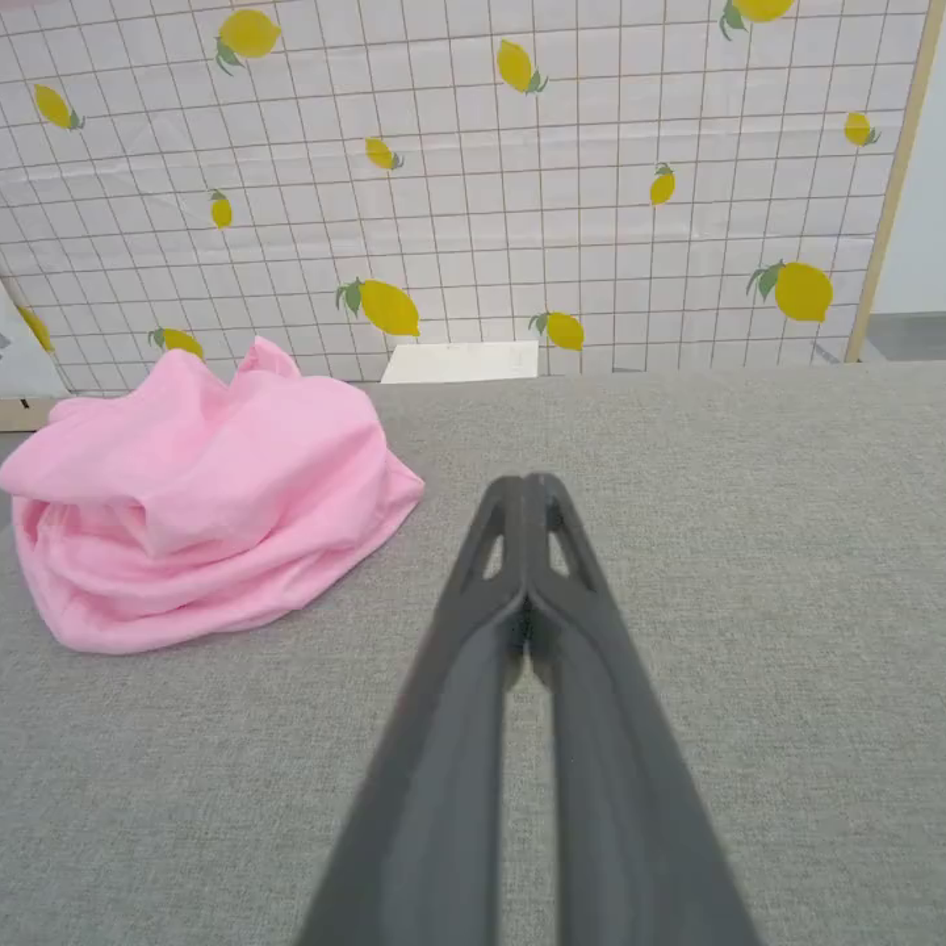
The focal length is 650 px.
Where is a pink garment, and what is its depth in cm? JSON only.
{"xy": [206, 490], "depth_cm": 26.2}
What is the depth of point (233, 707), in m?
0.261
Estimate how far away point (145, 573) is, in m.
0.278
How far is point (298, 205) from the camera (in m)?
0.870
